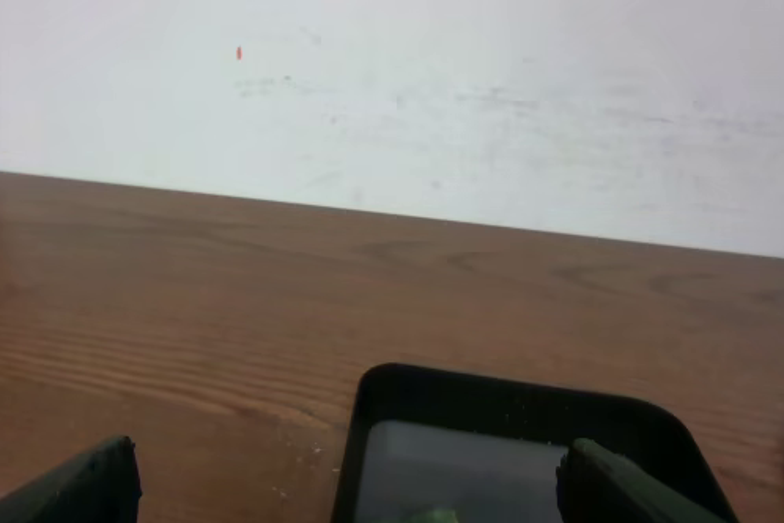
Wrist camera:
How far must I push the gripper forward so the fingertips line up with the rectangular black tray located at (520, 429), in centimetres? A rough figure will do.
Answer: ~17 cm
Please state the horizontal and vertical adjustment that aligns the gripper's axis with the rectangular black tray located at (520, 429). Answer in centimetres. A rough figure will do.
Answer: right 11 cm and down 15 cm
